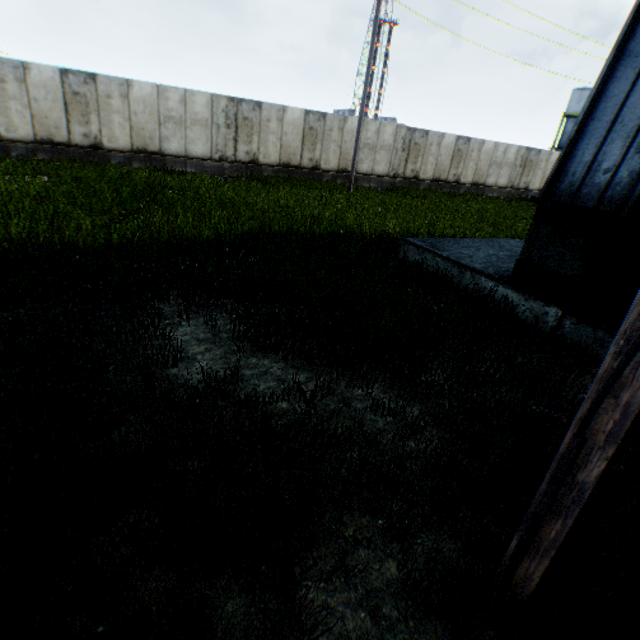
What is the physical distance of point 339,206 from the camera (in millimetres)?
15200

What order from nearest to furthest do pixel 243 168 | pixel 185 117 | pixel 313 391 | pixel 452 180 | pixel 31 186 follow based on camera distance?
pixel 313 391 → pixel 31 186 → pixel 185 117 → pixel 243 168 → pixel 452 180

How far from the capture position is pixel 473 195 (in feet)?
90.0

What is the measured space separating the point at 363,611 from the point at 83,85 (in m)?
21.2

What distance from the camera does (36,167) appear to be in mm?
14947

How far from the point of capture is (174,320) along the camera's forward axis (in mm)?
5992

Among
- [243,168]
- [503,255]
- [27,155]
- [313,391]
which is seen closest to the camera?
[313,391]

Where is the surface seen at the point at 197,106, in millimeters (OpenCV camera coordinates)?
(-5741, -10031, 19323)

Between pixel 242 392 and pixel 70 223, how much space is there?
6274mm

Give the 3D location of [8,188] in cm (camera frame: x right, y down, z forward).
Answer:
(-837, -351, 1091)

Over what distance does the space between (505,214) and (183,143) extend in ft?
52.1

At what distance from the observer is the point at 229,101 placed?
19872mm

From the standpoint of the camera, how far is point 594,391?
204 cm

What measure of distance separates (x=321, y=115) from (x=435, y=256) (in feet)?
53.6

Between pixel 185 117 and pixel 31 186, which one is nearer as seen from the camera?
pixel 31 186

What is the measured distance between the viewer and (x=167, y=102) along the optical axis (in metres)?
18.7

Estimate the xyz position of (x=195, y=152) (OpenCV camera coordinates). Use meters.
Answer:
(-6.11, -8.21, 20.08)

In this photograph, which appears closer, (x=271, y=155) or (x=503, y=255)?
(x=503, y=255)

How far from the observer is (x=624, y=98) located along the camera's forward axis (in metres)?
6.51

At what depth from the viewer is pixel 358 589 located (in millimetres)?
2717

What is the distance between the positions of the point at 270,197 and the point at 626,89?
1045 cm

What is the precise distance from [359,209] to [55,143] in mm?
13439

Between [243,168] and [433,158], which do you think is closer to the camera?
[243,168]
